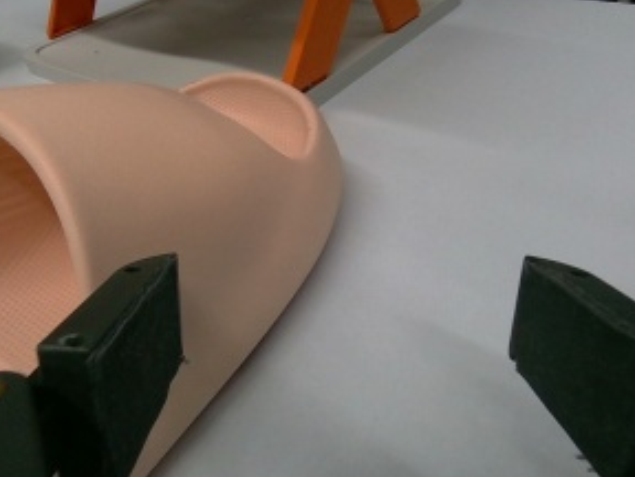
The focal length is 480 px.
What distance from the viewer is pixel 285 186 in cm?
15.5

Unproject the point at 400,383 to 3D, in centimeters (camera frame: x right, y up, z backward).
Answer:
(2.5, -4.4, -14.4)

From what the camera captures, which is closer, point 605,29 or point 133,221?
point 133,221

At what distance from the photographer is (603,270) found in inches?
6.74

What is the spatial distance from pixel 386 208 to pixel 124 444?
0.152 meters

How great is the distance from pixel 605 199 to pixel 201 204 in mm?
165

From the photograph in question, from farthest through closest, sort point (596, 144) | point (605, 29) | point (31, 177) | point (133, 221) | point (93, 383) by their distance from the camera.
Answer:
1. point (605, 29)
2. point (596, 144)
3. point (31, 177)
4. point (133, 221)
5. point (93, 383)

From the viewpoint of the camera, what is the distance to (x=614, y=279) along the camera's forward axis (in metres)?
0.168

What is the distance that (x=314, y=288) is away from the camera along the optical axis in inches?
6.84

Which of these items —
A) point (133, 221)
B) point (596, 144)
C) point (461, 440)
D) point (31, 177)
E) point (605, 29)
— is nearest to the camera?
point (133, 221)

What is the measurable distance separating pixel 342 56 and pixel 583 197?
0.163 metres

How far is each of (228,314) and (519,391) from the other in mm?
87

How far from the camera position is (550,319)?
0.286ft

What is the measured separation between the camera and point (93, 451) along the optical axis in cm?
6.4

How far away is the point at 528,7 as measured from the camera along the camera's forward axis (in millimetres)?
363

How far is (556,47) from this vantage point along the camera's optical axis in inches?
12.16

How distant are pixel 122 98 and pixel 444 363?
12.3cm

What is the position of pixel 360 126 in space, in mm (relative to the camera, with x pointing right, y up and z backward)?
(22, 59, -255)

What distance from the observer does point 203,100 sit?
21.2 cm

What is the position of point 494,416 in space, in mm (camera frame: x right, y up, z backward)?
(50, -50, -135)

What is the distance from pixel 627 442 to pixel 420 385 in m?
0.076

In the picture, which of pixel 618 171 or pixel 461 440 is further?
pixel 618 171

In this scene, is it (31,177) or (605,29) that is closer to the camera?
(31,177)
